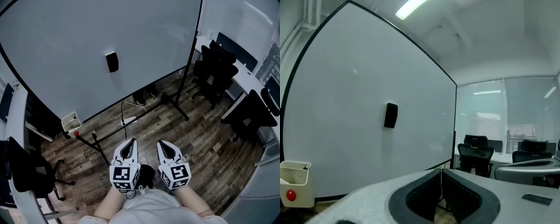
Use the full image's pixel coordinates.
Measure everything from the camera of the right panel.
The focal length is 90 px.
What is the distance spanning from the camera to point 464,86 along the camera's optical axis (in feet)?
6.918

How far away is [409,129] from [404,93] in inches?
7.86

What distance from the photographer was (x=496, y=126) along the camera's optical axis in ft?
4.489

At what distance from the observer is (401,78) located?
50.0 cm

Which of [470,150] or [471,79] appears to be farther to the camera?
[471,79]

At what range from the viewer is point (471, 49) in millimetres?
2107

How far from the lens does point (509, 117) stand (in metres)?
1.207

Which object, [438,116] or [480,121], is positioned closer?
[438,116]

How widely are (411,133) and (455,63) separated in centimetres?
270.7

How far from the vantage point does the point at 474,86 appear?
74.65 inches

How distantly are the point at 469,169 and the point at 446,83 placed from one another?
1.268m

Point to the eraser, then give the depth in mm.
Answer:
[391, 116], 405 mm

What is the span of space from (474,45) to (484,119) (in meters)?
2.128

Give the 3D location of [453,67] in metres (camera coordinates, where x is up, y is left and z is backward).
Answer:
(1.330, -0.931, -2.452)

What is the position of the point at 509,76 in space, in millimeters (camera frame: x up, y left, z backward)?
(819, -1763, -1287)

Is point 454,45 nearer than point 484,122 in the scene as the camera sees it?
No

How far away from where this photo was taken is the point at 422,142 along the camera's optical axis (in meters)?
0.569

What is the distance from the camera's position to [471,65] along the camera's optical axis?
2.027 metres
